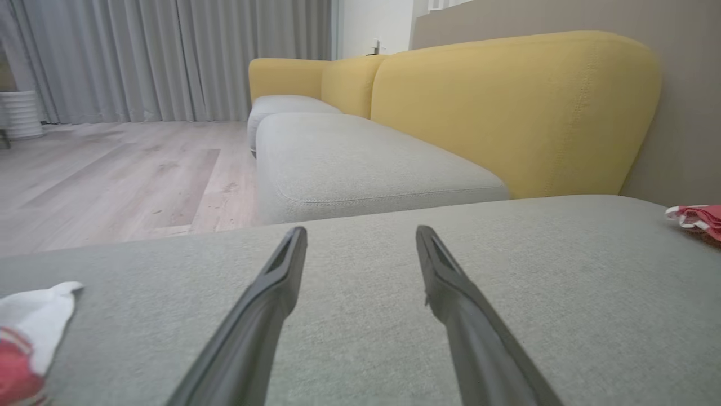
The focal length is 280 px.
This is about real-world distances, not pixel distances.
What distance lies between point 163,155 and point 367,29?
183.1 centimetres

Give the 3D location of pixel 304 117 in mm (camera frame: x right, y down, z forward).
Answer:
(-248, -432, 1216)

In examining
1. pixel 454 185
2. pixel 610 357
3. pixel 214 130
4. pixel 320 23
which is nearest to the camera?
pixel 610 357

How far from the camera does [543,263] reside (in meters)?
0.260

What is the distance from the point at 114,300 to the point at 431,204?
499 millimetres

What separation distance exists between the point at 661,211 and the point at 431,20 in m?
1.493

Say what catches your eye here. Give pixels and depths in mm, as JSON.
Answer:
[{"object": "yellow backrest", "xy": [507, 107], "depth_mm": 698}, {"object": "wooden floor", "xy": [112, 170], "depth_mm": 1525}]

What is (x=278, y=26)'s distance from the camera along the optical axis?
9.856 feet

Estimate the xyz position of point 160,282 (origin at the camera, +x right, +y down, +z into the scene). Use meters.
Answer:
(-0.165, 0.056, 0.223)

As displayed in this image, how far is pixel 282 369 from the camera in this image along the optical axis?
0.156 m

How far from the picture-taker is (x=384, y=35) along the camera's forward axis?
77.49 inches

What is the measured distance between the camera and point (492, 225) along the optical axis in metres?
0.338

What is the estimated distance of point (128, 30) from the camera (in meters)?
2.576

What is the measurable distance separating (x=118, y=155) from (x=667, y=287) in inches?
98.16

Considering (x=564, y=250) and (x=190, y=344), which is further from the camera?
(x=564, y=250)

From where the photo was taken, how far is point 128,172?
1.509m

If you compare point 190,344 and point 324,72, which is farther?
point 324,72

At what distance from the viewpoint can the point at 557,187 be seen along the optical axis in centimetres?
63.0
